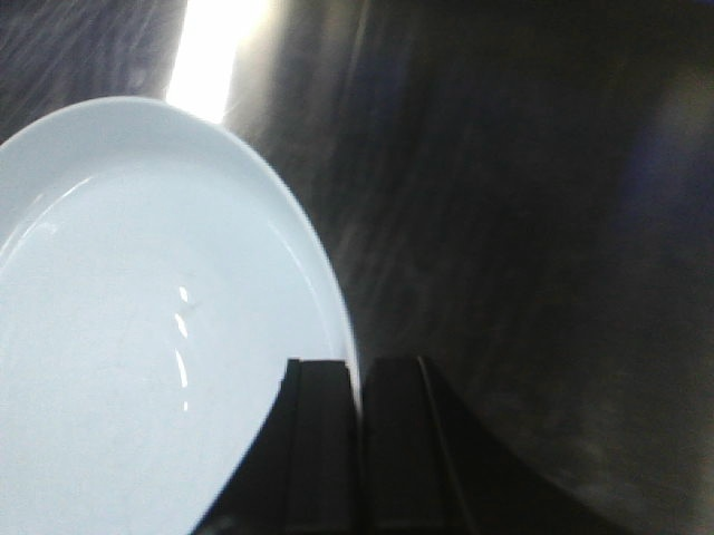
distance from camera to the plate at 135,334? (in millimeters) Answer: 163 mm.
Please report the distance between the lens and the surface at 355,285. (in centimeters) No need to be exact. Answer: 26 cm.
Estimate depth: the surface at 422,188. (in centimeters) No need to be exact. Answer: 28 cm.
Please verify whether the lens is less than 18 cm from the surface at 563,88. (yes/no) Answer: No.
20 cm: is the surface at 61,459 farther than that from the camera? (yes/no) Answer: No.
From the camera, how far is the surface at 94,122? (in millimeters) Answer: 164 mm.
